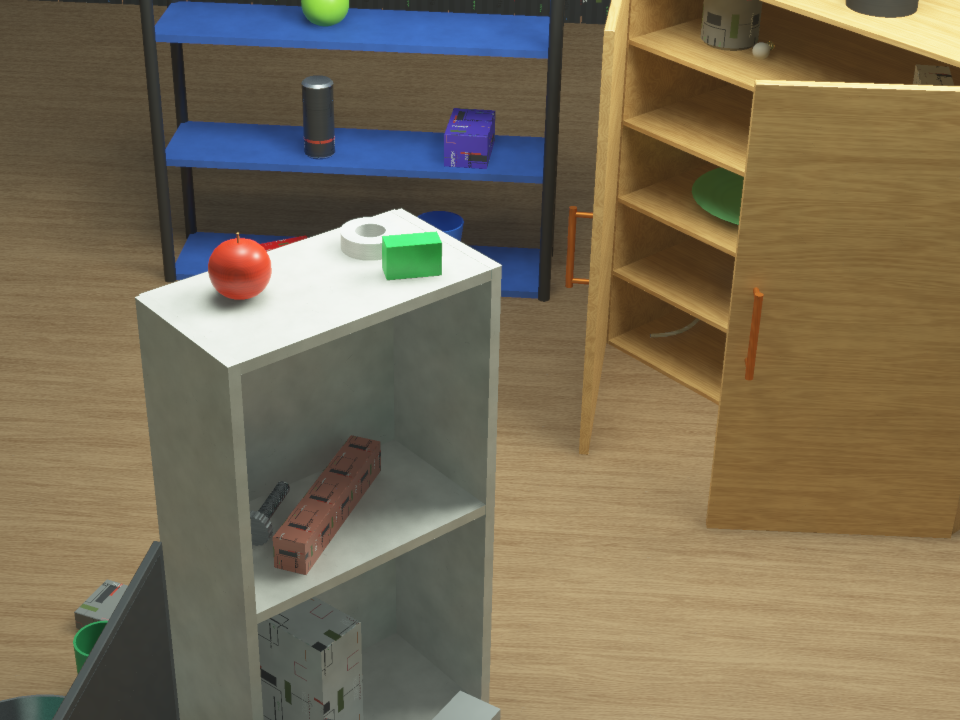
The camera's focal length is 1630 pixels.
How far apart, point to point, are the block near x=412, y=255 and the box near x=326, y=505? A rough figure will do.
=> Approx. 0.3m
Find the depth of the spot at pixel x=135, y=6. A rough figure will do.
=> Approx. 4.1m
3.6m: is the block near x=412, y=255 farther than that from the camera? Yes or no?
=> No
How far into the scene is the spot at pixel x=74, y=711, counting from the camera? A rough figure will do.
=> Approx. 1.3m
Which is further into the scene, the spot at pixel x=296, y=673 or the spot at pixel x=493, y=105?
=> The spot at pixel x=493, y=105
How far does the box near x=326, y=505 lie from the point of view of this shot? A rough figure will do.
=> Approx. 1.7m
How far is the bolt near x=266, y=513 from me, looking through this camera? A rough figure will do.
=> Approx. 1.7m
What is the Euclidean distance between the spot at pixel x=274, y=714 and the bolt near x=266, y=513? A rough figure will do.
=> Approx. 0.3m
